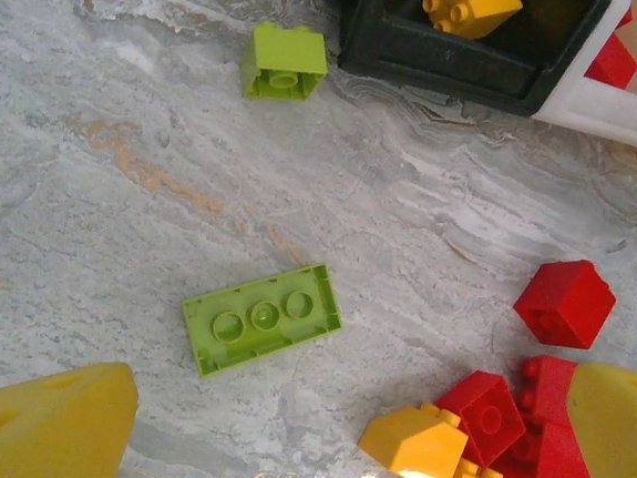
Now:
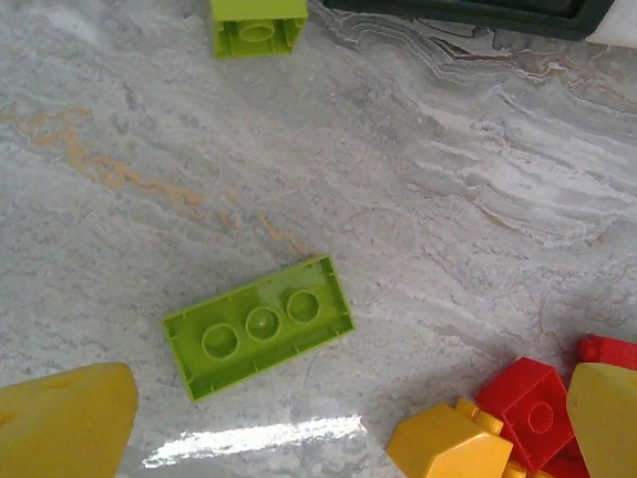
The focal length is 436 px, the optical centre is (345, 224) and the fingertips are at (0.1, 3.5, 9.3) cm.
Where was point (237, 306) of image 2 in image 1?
[245, 298]
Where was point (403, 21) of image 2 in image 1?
[393, 87]
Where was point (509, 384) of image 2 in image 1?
[465, 388]
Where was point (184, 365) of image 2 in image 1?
[196, 344]
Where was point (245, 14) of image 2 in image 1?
[279, 66]
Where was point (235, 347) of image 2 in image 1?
[240, 333]
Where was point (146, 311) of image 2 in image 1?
[165, 297]
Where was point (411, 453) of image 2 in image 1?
[382, 441]
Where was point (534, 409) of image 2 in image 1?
[485, 412]
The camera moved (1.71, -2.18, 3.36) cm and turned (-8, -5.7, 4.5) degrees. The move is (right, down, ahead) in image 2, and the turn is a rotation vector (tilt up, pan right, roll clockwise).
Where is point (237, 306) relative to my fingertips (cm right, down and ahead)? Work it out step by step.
Match in image 1: (245, 298)
Lens distortion: small
Without the rotation = (245, 298) rotated by (8, 5.7, -4.5) degrees = (294, 241)
Parallax in y = 241 - 306 = -65 px
Pixels from centre = 241 - 224 = 17 px
Depth = (focal length * move down - pixels from centre * move ahead) / parallax = (436 * (-2.18) - 17 * 3.36) / (-65) = (-950.48 - 57.12) / (-65) = -1007.6 / (-65) = 15.5 cm
Right of the camera = (x - centre x) * depth / focal length = (237 - 345) * 15.5 / 436 = -3.8 cm
Down from the camera = (y - centre y) * depth / focal length = (306 - 224) * 15.5 / 436 = 2.9 cm
From the fingertips = (right, down, depth) - fingertips = (-3.8, 2.9, 15.5) - (0.1, 3.5, 9.3) = (-3.9, -0.6, 6.2) cm
Is that point where the fingertips would close? no
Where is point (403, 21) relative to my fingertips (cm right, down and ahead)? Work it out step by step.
Match in image 1: (393, 87)
Lens distortion: small
Without the rotation = (393, 87) rotated by (8, 5.7, -4.5) degrees = (427, 8)
Parallax in x = 427 - 403 = 24 px
Pixels from centre = 427 - 345 = 82 px
Depth = (focal length * move right - pixels from centre * move ahead) / parallax = (436 * 1.71 - 82 * 3.36) / 24 = (745.56 - 275.52) / 24 = 470.04 / 24 = 19.6 cm
Right of the camera = (x - centre x) * depth / focal length = (403 - 345) * 19.6 / 436 = 2.6 cm
Down from the camera = (y - centre y) * depth / focal length = (21 - 224) * 19.6 / 436 = -9.1 cm
From the fingertips = (right, down, depth) - fingertips = (2.6, -9.1, 19.6) - (0.1, 3.5, 9.3) = (2.5, -12.6, 10.3) cm
Is that point where the fingertips would close? no
